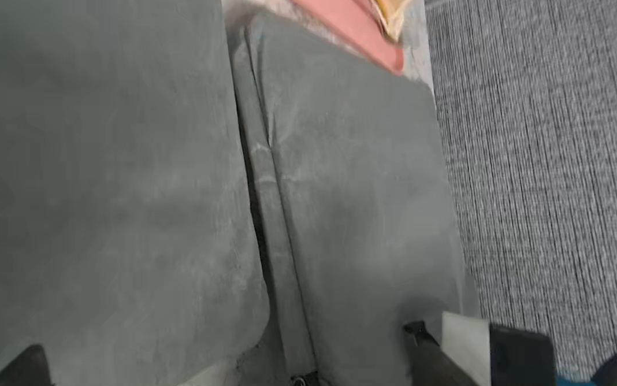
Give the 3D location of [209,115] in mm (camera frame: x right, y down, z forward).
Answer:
(-52, -38, 196)

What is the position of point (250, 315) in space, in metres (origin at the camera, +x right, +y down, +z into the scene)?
(-0.035, 0.065, 0.230)

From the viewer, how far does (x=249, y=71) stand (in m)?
0.234

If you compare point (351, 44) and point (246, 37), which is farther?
point (351, 44)

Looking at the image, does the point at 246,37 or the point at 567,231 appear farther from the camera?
the point at 567,231

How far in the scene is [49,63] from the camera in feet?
0.406

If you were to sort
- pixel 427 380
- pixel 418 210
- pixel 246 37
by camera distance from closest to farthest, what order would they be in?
1. pixel 427 380
2. pixel 246 37
3. pixel 418 210

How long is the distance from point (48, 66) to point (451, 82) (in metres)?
0.770

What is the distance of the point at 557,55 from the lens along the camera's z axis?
2.346 feet

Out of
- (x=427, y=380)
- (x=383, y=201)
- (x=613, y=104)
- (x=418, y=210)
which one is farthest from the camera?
(x=613, y=104)

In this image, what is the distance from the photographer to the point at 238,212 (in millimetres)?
218

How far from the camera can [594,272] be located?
67.6 cm

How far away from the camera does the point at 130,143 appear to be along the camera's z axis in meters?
0.156

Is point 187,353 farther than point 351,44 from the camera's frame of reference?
No

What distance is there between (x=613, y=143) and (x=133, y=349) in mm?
730

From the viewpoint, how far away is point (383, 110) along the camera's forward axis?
0.389 meters

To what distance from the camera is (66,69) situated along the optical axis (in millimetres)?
129

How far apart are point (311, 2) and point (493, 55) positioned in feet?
1.658

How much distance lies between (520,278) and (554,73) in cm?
31.2

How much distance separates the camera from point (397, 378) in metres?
0.346

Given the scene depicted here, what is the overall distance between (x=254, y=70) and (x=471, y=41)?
66.2cm

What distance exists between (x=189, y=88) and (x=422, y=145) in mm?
340

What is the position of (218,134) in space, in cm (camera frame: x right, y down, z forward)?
(-4.9, -3.0, 20.3)
